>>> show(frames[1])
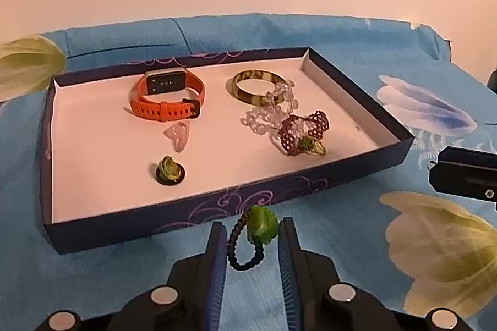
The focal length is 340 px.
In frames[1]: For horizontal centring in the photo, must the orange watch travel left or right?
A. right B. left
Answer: A.
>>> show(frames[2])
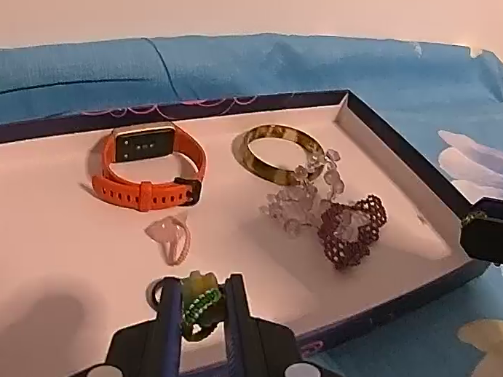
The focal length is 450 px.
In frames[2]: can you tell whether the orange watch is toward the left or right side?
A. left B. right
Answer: A.
